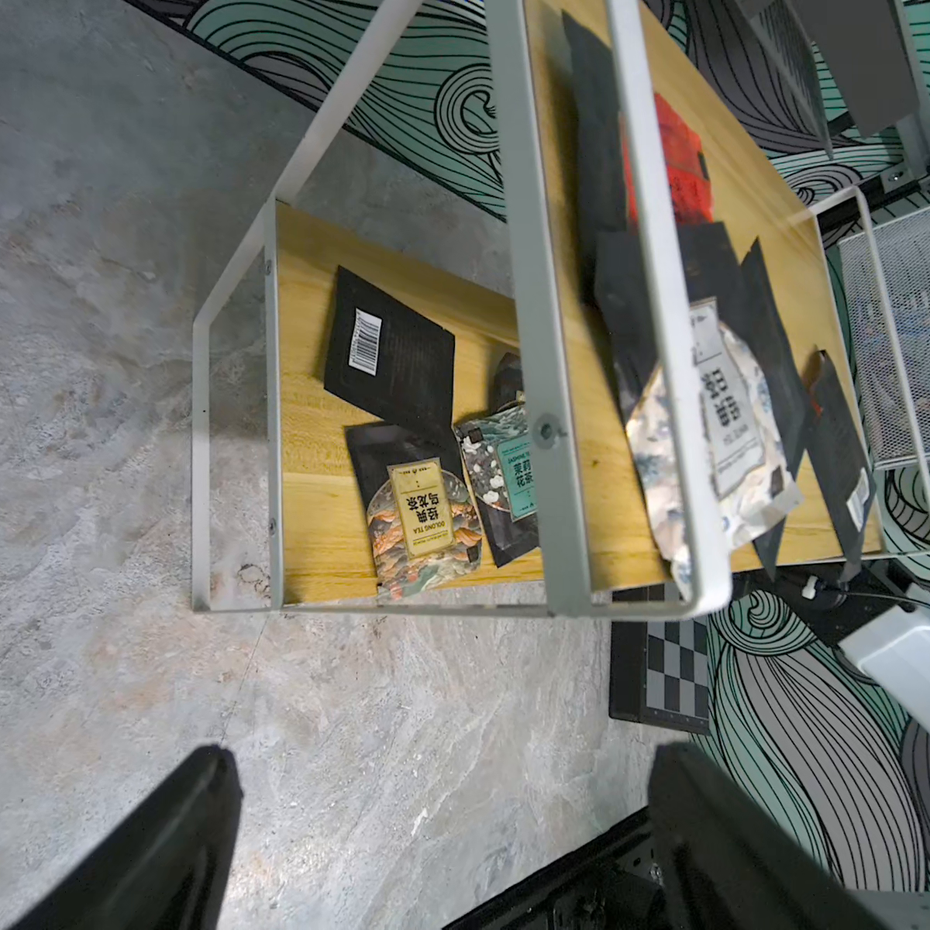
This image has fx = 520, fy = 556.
> i need the depth for the white barcode sticker located at <370, 327>
In meters, please. A rough figure will do. Tell me briefly.
Around 0.30 meters.
> sideways move needed to align with the white barcode sticker located at <370, 327>? In meters, please. A rough figure will do. Tell me briefly.
For the white barcode sticker located at <370, 327>: 0.04 meters left.
> Where is the white barcode sticker located at <370, 327> vertically relative to where my hand is pointing, in the wrist camera image? In meters, please. A rough figure will do. Tell me briefly.
The white barcode sticker located at <370, 327> is 0.02 meters up.
